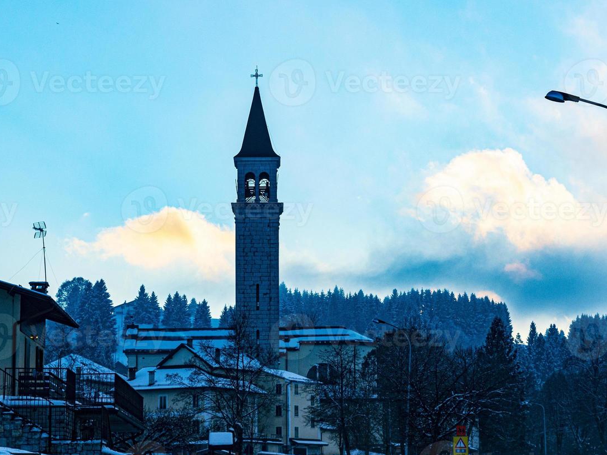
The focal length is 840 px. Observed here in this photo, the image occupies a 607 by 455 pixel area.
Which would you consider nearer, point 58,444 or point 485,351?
point 58,444

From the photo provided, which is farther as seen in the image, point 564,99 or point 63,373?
point 63,373

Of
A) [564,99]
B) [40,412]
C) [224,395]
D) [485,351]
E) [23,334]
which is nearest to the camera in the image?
[564,99]

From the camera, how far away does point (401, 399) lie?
44414 mm

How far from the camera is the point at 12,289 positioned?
90.0 ft

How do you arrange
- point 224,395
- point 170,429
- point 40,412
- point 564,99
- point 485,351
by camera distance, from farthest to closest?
point 485,351 → point 224,395 → point 170,429 → point 40,412 → point 564,99

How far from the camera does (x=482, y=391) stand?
4194cm

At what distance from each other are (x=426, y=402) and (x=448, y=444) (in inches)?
118

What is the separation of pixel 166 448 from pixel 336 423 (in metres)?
21.5

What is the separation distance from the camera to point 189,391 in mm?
70495

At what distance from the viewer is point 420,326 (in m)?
76.7

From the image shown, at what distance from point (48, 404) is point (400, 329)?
32747 millimetres

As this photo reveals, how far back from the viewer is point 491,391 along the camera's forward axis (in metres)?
44.1

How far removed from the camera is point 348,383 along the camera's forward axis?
6842 cm

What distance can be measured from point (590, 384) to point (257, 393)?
34.3 meters

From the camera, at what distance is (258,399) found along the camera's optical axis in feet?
215

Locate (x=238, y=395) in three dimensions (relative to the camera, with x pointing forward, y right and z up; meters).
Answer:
(53.74, -4.18, -10.77)

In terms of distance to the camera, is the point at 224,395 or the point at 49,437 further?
the point at 224,395

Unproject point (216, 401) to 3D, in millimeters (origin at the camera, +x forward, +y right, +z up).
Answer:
(52406, -5426, -10875)

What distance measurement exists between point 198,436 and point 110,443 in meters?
41.7

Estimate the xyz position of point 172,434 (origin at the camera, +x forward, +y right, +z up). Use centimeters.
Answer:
(5206, -810, -1282)

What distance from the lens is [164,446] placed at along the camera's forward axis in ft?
166

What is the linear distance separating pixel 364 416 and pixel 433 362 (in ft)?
47.9
